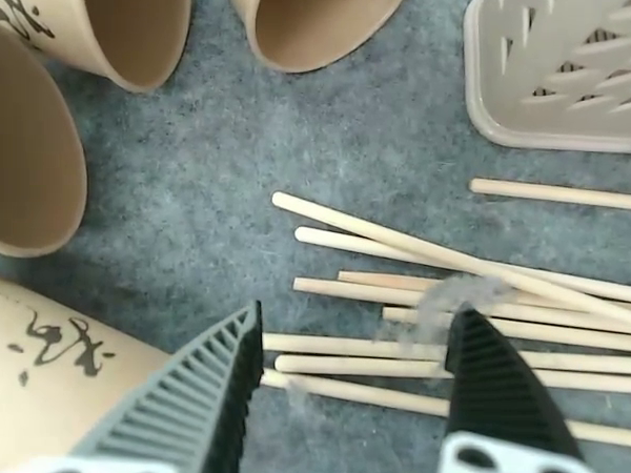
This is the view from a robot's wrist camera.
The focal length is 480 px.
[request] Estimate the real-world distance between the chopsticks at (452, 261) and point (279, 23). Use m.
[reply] 0.098 metres.
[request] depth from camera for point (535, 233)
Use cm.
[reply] 17.1 centimetres.
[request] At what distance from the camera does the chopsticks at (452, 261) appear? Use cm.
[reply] 16.1 centimetres.
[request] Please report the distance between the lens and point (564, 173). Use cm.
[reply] 17.2 centimetres.
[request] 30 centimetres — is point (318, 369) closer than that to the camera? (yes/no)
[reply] Yes.
